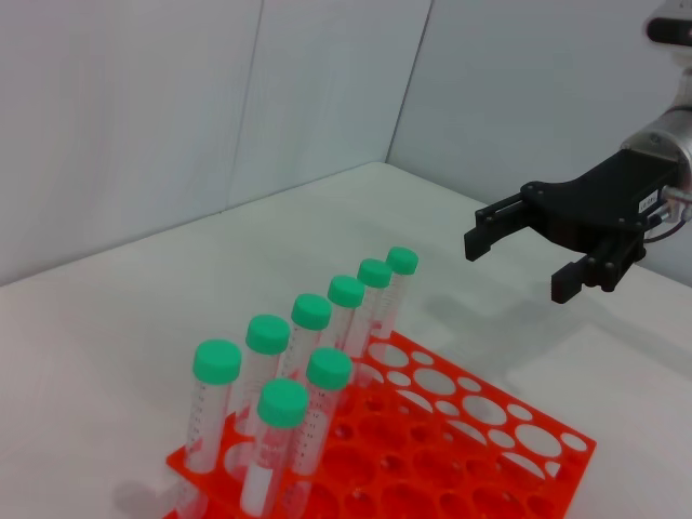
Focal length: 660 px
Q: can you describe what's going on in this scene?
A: a red rack with lots of round holes sits on a white surface, holding several clear tubes with green caps. a black gripper reaches in from the right with nothing in its jaws. plain pale walls stand behind it all.
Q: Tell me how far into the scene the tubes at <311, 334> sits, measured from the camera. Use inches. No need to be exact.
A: 14
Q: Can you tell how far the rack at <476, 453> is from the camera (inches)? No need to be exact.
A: 15
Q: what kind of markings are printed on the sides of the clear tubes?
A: small graduation lines and numbers
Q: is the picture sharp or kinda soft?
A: it's a little soft and grainy, but the main objects are still easy to make out.
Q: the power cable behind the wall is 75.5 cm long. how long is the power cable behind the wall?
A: 75.5 cm
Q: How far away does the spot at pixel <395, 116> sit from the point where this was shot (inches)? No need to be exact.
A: 38
